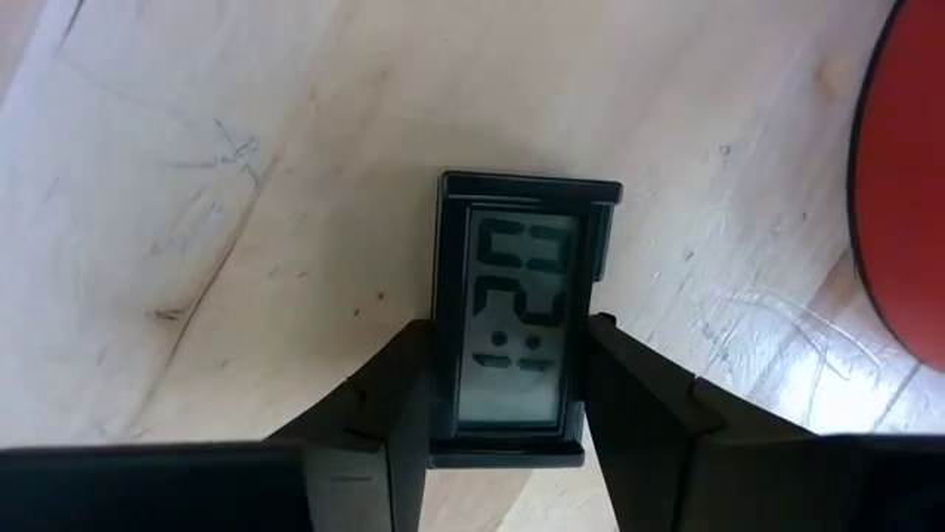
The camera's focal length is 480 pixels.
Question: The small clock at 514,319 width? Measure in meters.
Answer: 0.032 m

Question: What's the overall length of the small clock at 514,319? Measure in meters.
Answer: 0.059 m

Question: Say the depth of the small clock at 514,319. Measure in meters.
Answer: 0.098 m

